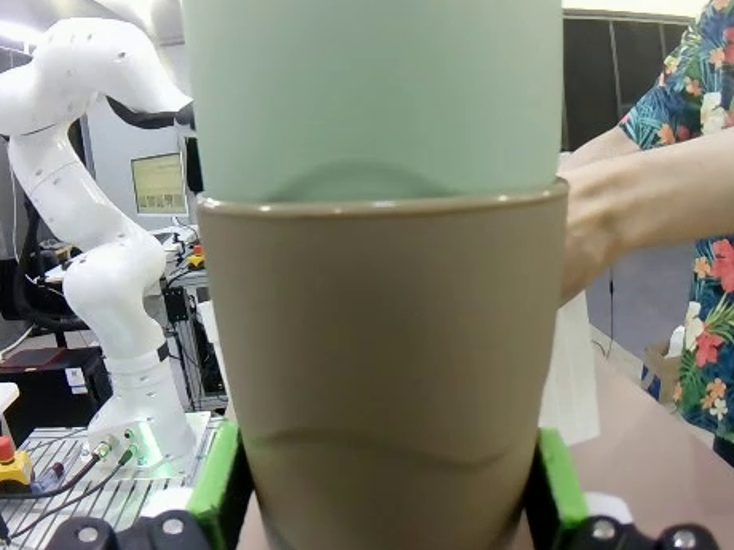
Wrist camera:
> More than 3000mm between the camera and the spot at pixel [643, 45]? (yes/no)
yes
> Please determine how far apart the spot at pixel [268, 349] and the spot at pixel [643, 45] are.
about 7208mm
> what is distance of the spot at pixel [268, 349] to the camera
about 101mm
> Tell me if the spot at pixel [600, 72] is beyond 5000mm from the camera. (yes/no)
yes
